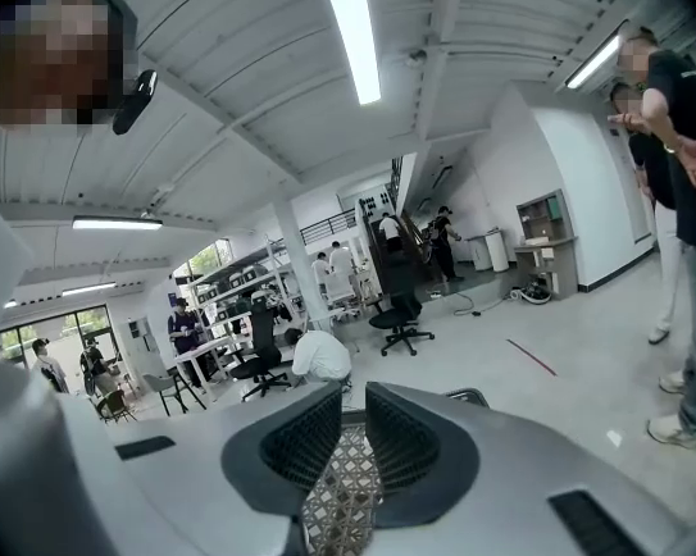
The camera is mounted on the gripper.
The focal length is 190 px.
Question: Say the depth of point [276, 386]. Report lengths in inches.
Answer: 84.5 in.

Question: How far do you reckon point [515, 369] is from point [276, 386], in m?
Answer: 2.517 m.

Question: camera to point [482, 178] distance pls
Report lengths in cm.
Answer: 308.4 cm.

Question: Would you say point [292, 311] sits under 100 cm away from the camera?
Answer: No.

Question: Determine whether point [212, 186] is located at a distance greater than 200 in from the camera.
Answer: No.

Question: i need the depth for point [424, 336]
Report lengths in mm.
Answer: 2336 mm.

